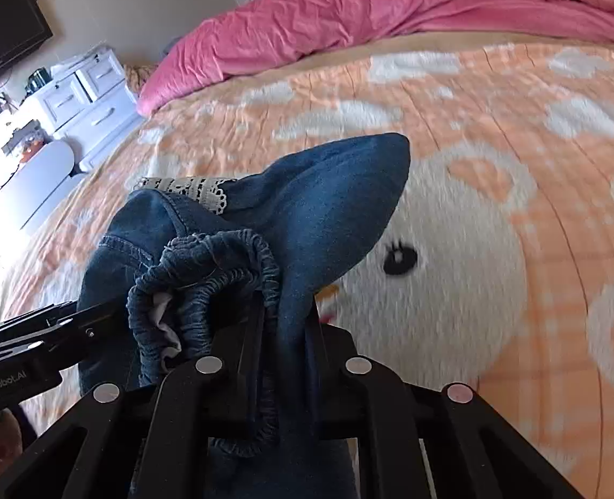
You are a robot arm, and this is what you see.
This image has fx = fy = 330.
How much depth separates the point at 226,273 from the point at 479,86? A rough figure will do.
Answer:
23 centimeters
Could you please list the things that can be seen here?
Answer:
A denim garment, black gripper parts, a patterned blanket, a pink cover, a white chest of drawers and part of a dark screen-like object.
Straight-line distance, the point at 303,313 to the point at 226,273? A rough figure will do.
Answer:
3 centimeters
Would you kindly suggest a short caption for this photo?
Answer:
Gripper handling denim over a bed
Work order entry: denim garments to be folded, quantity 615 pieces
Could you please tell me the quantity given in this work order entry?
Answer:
615 pieces
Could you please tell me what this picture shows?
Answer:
A black robotic gripper is at a blue denim garment above a bed covered with an orange and white patterned blanket, with a pink cover and a white chest of drawers in the background.
